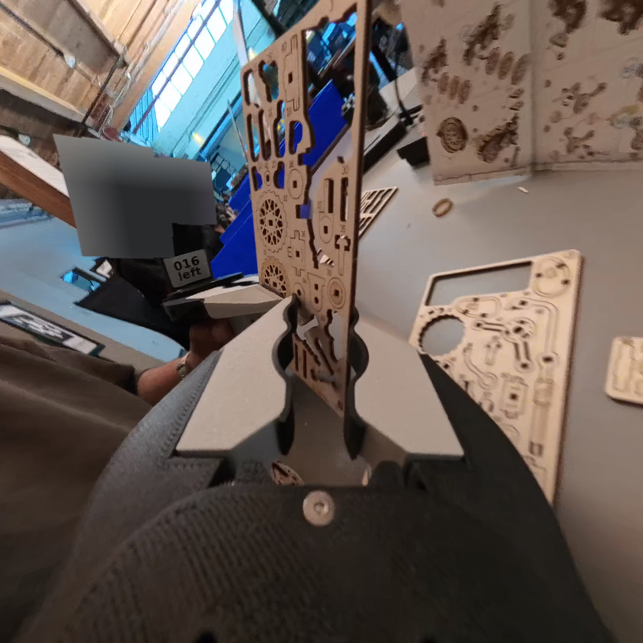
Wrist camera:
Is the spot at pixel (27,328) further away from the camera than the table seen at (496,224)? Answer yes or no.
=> yes
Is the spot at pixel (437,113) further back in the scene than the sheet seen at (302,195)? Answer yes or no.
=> yes
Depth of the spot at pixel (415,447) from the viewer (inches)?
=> around 2.5 inches
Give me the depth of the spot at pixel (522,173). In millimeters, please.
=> around 209 millimeters
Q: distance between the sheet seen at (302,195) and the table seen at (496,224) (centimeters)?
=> around 16.3 centimeters
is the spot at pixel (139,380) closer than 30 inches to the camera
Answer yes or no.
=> yes
